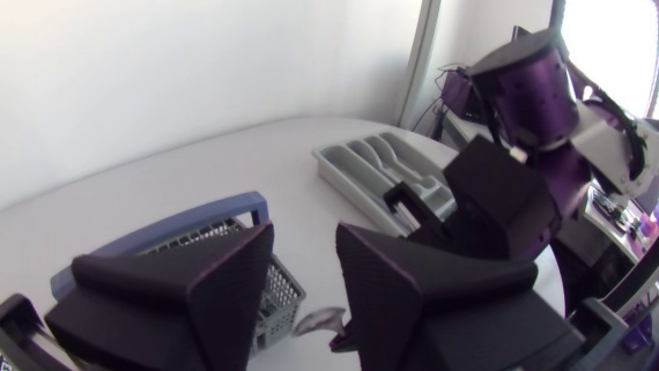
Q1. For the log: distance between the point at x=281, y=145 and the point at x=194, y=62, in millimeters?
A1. ~318 mm

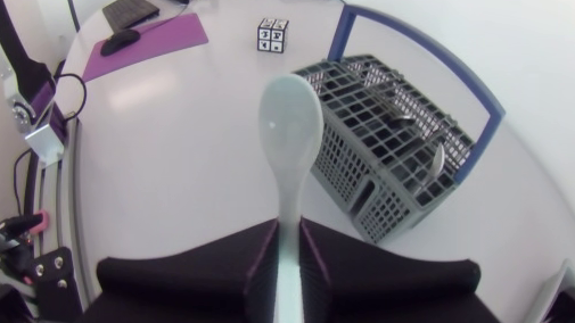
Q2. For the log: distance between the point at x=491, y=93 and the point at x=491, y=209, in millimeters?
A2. ~282 mm

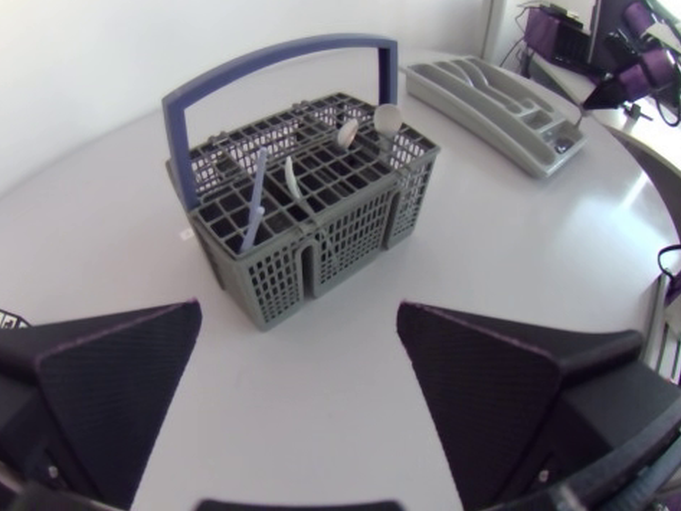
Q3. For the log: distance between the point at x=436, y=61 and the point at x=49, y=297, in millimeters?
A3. ~829 mm

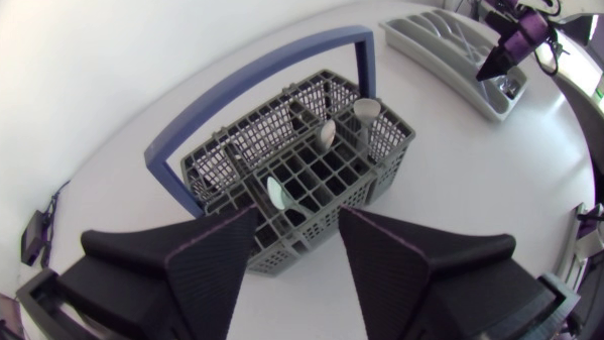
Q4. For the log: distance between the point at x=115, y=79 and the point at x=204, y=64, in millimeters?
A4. ~261 mm

